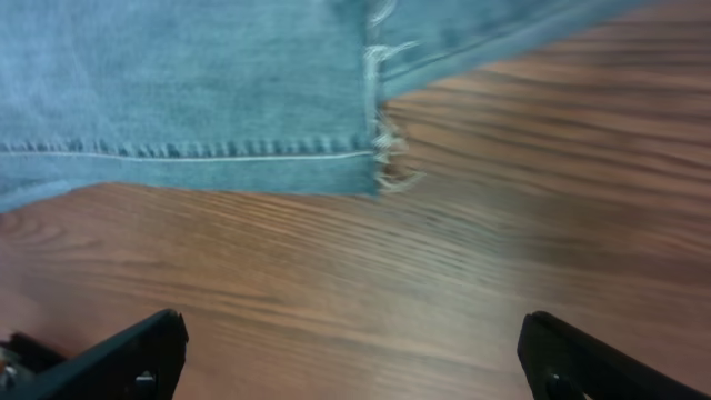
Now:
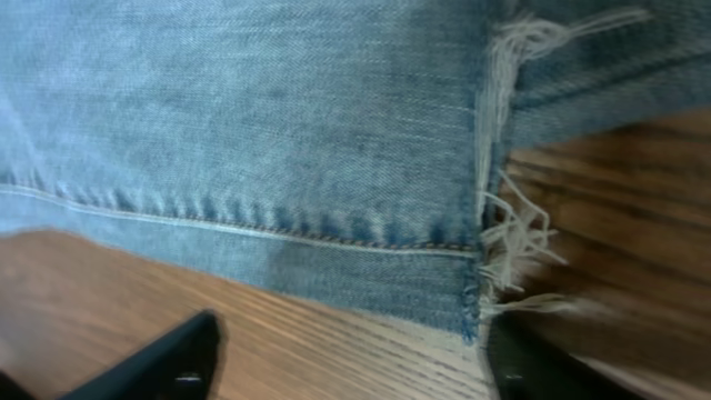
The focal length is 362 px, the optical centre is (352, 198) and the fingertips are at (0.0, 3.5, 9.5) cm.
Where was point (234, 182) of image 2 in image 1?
[249, 130]
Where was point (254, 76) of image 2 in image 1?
[262, 70]
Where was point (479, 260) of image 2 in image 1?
[374, 154]
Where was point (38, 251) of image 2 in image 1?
[83, 207]
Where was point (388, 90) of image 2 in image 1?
[327, 76]
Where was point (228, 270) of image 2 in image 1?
[244, 185]
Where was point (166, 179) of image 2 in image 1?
[204, 133]
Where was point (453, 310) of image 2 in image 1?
[366, 182]
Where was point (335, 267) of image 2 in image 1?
[307, 170]
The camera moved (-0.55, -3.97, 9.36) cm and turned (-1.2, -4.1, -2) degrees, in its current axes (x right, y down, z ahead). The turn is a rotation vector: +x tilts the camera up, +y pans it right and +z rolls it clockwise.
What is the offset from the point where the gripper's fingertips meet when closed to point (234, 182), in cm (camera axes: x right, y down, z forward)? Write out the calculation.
In image 1: (249, 130)
Lens distortion: small
Without the rotation = (249, 130) rotated by (1.2, 4.1, 2) degrees = (279, 120)
Disparity in y = 120 - 182 = -62 px
Pixels from centre = 120 - 198 = -78 px
Depth = (focal length * move down - pixels from centre * move ahead) / disparity = (362 * (-3.97) - (-78) * 9.36) / (-62) = (-1437.14 - (-730.08)) / (-62) = -707.06 / (-62) = 11.4 cm
Right of the camera = (x - centre x) * depth / focal length = (234 - 352) * 11.4 / 362 = -3.7 cm
Down from the camera = (y - centre y) * depth / focal length = (182 - 198) * 11.4 / 362 = -0.5 cm
Offset = (right, down, depth) - fingertips = (-3.7, -0.5, 11.4) - (0.0, 3.5, 9.5) = (-3.7, -4.0, 1.9) cm
Between the fingers? no
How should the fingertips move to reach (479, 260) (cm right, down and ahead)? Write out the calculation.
In image 1: (374, 154)
Lens distortion: small
Without the rotation = (374, 154) rotated by (1.2, 4.1, 2) degrees = (402, 147)
Disparity in y = 147 - 260 = -113 px
Pixels from centre = 147 - 198 = -51 px
Depth = (focal length * move down - pixels from centre * move ahead) / disparity = (362 * (-3.97) - (-51) * 9.36) / (-113) = (-1437.14 - (-477.36)) / (-113) = -959.78 / (-113) = 8.5 cm
Right of the camera = (x - centre x) * depth / focal length = (479 - 352) * 8.5 / 362 = 3.0 cm
Down from the camera = (y - centre y) * depth / focal length = (260 - 198) * 8.5 / 362 = 1.5 cm
Offset = (right, down, depth) - fingertips = (3.0, 1.5, 8.5) - (0.0, 3.5, 9.5) = (3.0, -2.0, -1.0) cm
Between the fingers? no
